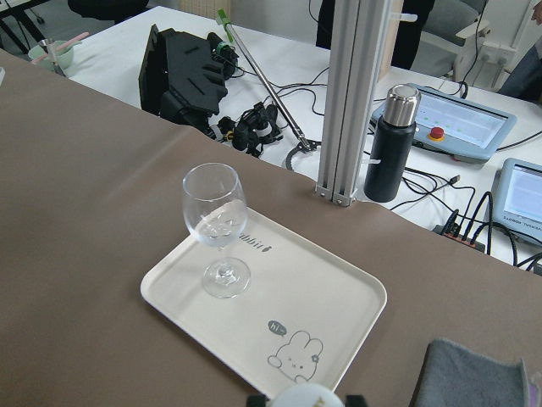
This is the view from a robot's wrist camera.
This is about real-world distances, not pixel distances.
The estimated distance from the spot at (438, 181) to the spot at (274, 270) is 48.3 centimetres.
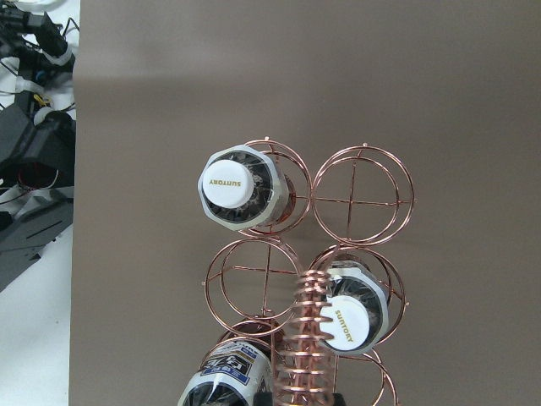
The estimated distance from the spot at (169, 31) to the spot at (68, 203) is 27.8 centimetres.
